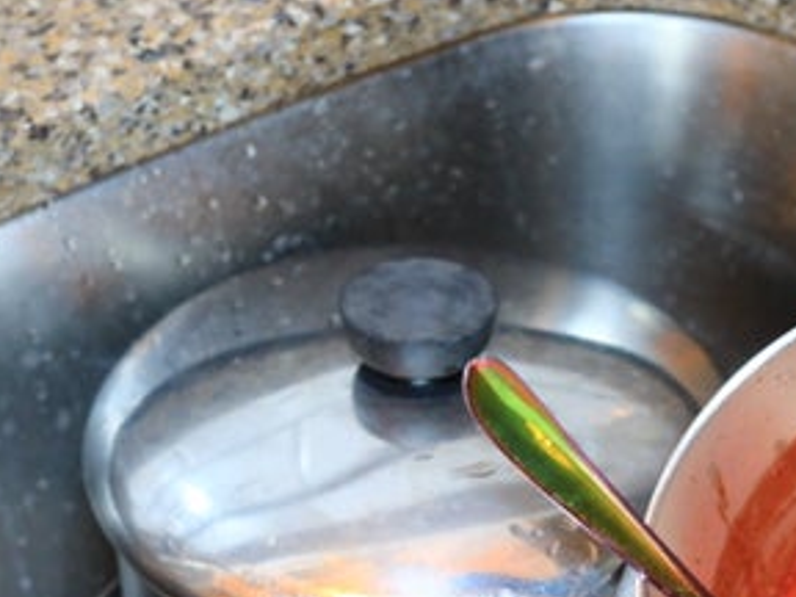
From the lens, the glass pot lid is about 82.5 centimetres away.
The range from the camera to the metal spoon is 78.4 centimetres.
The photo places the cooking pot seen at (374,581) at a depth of 79.8 centimetres.
